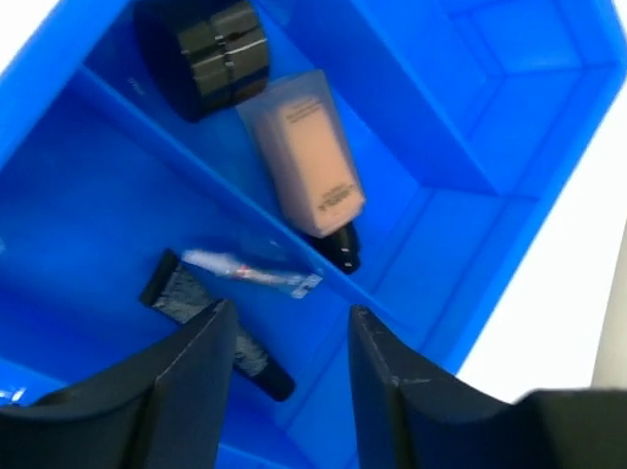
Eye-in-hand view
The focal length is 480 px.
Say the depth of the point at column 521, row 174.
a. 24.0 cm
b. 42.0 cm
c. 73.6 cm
a.
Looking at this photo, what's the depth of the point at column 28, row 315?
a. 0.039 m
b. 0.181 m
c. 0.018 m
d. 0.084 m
b.
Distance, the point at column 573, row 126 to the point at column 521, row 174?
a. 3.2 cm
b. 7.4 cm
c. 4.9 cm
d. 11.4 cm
a.
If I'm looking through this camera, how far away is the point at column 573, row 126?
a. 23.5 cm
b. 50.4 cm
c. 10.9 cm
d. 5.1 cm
a.
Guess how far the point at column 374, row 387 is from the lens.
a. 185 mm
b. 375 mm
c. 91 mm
c.
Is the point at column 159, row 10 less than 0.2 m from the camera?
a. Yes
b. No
a.
